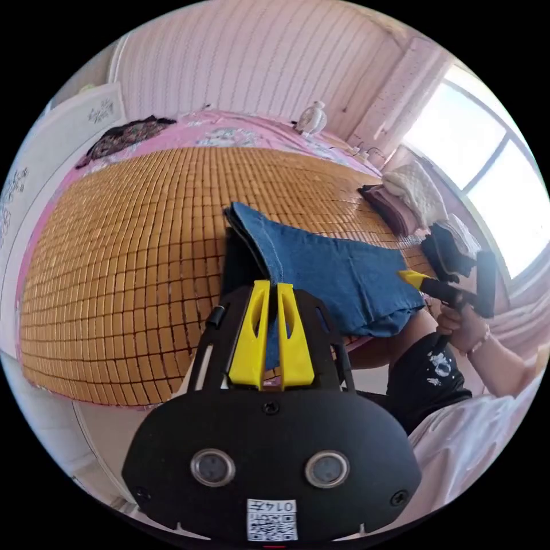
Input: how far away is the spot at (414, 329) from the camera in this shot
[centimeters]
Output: ~33.6 centimeters
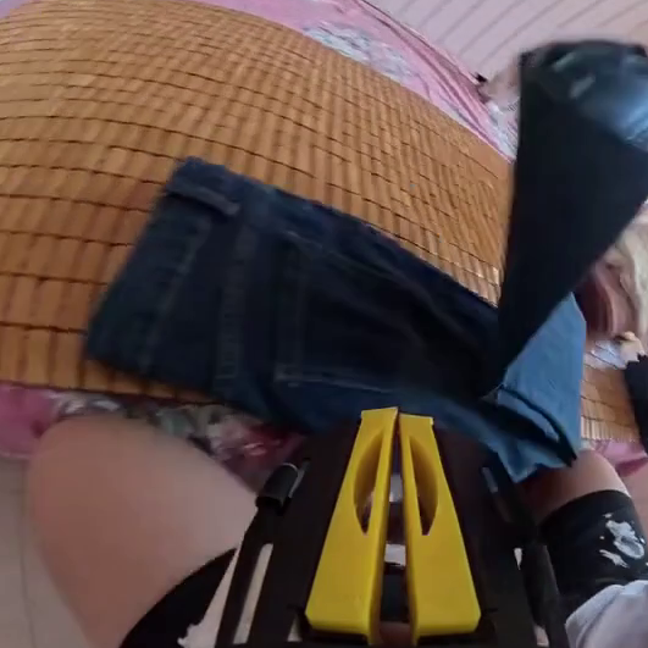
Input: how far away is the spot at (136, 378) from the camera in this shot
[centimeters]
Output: ~21.2 centimeters
